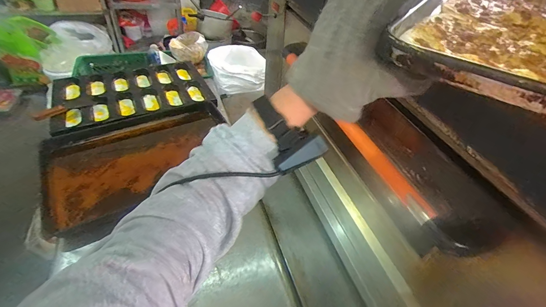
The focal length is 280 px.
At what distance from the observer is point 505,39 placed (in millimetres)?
333

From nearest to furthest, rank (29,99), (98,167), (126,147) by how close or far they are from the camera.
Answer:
(98,167), (126,147), (29,99)

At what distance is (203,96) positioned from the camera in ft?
4.01

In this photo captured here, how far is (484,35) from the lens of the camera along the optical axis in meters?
0.34

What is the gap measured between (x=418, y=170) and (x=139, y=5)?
2.57 metres

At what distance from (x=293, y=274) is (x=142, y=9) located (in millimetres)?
2588

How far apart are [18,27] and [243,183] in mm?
2256

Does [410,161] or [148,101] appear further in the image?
[148,101]

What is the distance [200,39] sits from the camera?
150.7 centimetres

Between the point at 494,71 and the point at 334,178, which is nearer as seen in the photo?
the point at 494,71

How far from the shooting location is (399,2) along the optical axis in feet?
0.96

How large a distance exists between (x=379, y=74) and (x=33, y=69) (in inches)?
92.82

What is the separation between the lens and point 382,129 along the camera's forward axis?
562 millimetres

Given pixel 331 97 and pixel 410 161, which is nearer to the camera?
pixel 331 97

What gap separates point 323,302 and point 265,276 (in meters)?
0.16

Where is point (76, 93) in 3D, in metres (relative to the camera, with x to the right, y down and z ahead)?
(-0.766, -0.234, 1.100)

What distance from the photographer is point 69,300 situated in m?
0.20

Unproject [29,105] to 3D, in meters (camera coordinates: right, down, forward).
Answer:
(-1.634, -0.325, 1.891)

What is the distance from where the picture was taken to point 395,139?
1.753ft

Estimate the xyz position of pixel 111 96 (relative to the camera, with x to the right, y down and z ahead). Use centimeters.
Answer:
(-66.3, -23.5, 116.1)

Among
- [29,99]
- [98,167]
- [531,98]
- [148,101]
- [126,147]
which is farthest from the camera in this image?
[29,99]

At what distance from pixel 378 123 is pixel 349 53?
306mm

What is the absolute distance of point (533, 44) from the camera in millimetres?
323
